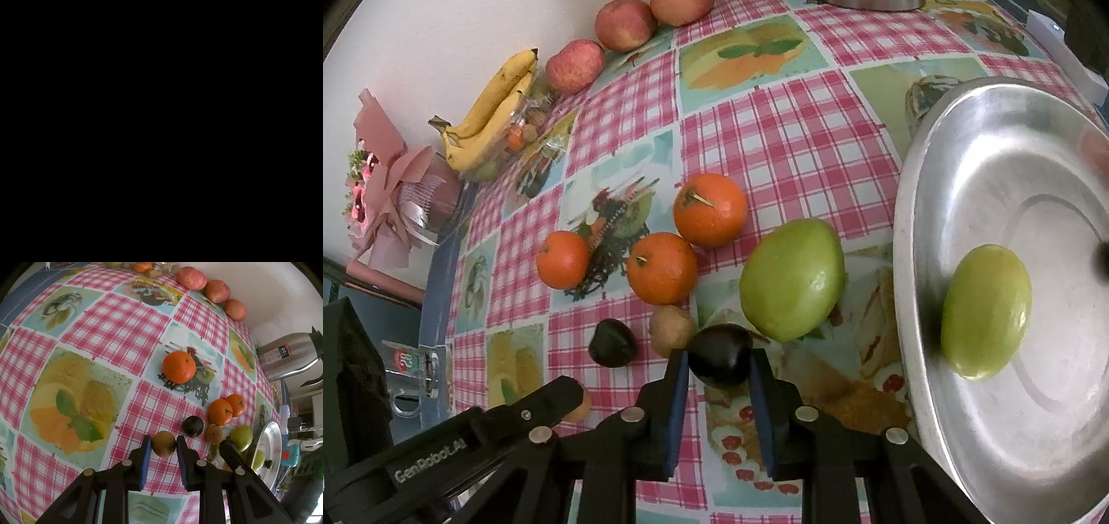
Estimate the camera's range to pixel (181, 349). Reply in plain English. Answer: It's 18.3 centimeters away.
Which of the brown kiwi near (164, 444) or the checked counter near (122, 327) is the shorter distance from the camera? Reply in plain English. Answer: The brown kiwi, by the look of it.
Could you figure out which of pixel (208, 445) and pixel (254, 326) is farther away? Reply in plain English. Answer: Pixel (254, 326) sits farther back.
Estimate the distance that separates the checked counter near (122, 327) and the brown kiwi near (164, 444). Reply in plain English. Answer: Best guess: 15.5 centimeters.
